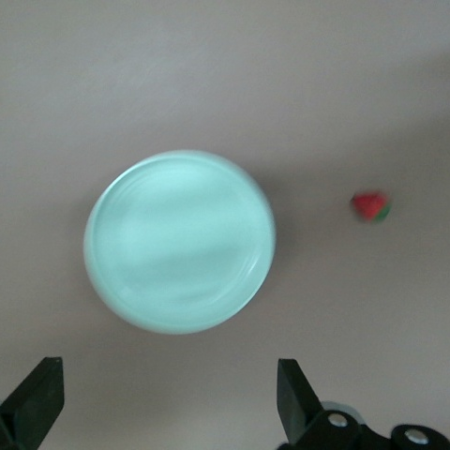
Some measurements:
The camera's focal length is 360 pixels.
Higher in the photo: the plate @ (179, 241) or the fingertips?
The plate @ (179, 241) is higher in the photo.

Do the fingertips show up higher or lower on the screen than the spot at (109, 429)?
In the photo, the fingertips appear higher than the spot at (109, 429).

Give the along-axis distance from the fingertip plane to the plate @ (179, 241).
9.7 inches more.

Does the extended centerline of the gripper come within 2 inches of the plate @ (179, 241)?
yes

